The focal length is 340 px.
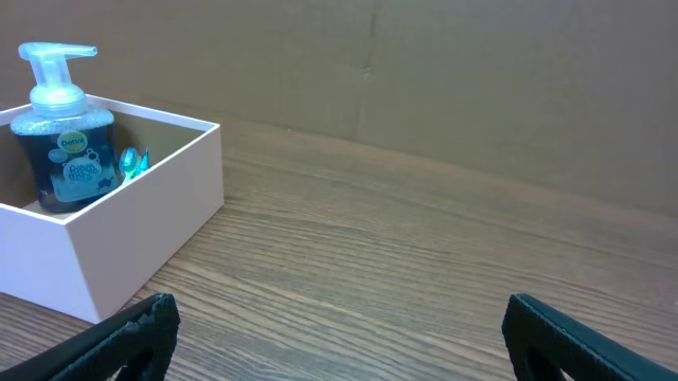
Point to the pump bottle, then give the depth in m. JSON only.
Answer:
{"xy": [65, 148], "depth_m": 0.332}

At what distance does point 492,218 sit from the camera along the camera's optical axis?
0.470m

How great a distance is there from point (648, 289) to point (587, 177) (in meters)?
0.227

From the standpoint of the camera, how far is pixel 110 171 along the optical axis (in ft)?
1.221

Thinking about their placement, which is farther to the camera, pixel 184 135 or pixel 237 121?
pixel 237 121

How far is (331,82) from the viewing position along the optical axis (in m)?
0.593

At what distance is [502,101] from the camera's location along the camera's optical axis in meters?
0.538

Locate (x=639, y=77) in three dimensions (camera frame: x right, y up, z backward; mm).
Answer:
(427, 157, -480)

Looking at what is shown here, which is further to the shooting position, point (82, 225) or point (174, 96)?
point (174, 96)

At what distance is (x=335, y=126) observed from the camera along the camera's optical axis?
24.84 inches

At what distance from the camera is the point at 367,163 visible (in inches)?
22.12

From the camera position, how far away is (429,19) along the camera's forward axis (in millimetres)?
511

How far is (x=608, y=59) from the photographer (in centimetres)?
47.9

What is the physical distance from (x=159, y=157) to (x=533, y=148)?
552 millimetres

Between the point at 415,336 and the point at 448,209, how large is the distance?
0.738 feet

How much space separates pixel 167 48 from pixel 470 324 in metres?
0.670

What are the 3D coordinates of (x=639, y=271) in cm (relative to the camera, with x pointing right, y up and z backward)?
(36.8, -10.0, -41.3)

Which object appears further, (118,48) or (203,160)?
(118,48)
